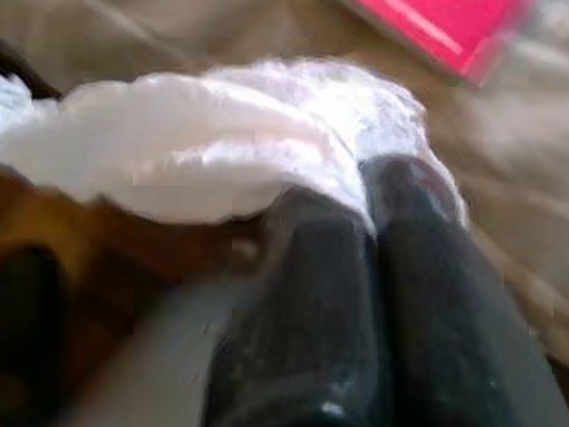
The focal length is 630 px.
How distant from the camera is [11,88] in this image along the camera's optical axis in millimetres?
134

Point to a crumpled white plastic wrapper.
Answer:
[169, 143]

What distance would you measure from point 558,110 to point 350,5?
9.4cm

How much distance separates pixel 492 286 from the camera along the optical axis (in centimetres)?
6.4

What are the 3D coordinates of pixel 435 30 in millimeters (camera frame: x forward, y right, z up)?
(226, 56, 69)

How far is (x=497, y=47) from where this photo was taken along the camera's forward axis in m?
0.23

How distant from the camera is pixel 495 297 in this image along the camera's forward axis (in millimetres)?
62

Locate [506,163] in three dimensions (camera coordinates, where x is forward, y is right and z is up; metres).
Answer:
(0.253, 0.092, 0.021)

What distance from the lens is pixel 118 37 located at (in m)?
0.28

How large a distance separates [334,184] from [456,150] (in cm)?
19.2

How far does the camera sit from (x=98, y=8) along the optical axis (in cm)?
26.6

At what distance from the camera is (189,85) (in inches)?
3.93

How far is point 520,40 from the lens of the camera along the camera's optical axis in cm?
23.2

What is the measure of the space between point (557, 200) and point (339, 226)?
220 millimetres
